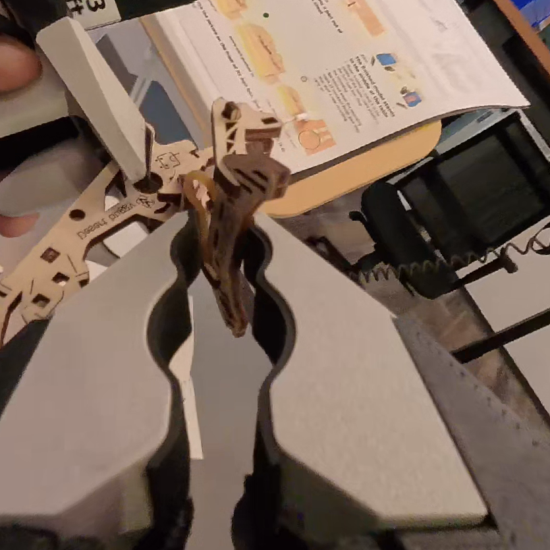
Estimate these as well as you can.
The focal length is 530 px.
Looking at this photo, is the spot at (304, 352) farther from the camera than the spot at (537, 42)? Return a boolean. -> False
Looking at this photo, is the spot at (328, 157) farther from the camera than the spot at (328, 431)? Return a boolean. -> True
Looking at this photo, is the spot at (512, 221) farther from the camera than the spot at (322, 518)? Return a boolean. -> True
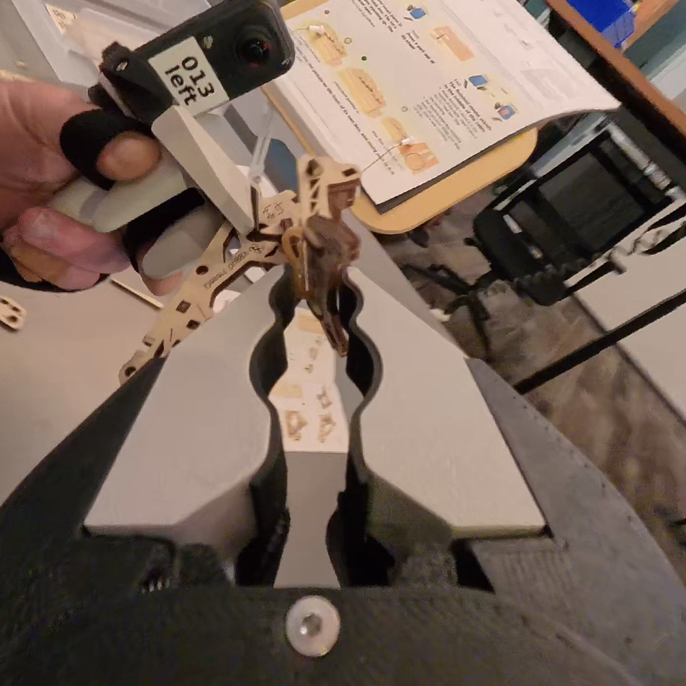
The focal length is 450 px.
Looking at this photo, is the spot at (267, 372) farther from the camera than the spot at (72, 196)? Return a boolean. -> False
Looking at this photo, is the spot at (446, 380) farther from the camera than the spot at (480, 246)? Return a boolean. -> False
Looking at this photo, is the spot at (454, 73) farther from the camera than the spot at (389, 500)? Return a boolean. -> True
